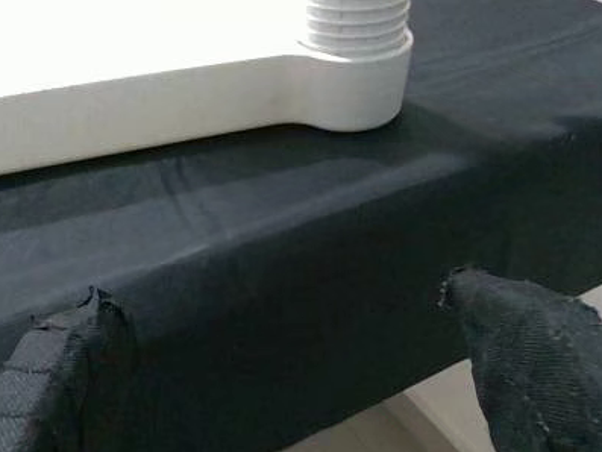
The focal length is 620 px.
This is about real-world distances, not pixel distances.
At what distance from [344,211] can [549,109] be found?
0.12 m

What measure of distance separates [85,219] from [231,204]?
55 millimetres

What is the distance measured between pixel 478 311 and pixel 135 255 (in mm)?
140

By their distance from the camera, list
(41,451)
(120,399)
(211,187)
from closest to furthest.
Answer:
(41,451)
(120,399)
(211,187)

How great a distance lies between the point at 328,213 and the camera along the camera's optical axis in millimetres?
231

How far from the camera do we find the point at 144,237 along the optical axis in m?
0.22

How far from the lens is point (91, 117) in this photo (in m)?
0.25

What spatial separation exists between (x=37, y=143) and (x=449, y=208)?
0.553 feet

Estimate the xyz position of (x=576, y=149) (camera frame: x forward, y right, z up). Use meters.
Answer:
(0.275, 0.120, 0.033)

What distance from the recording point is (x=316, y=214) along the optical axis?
230 millimetres

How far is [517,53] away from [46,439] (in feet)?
1.10

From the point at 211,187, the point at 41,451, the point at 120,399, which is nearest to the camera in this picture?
the point at 41,451

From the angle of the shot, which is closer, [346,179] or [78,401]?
[78,401]

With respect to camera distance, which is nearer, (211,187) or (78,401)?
(78,401)

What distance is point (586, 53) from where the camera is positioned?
341mm

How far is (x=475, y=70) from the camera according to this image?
325mm

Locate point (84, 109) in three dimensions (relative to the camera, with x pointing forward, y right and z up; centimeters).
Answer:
(24.3, -8.8, 4.7)

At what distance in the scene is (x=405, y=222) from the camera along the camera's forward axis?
0.795 ft

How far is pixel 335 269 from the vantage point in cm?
23.2

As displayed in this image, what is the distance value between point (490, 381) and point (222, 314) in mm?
134

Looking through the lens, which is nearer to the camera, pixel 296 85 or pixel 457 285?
pixel 457 285

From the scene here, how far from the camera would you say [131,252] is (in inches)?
8.28

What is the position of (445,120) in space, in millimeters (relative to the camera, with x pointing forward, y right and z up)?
(283, 65, 48)
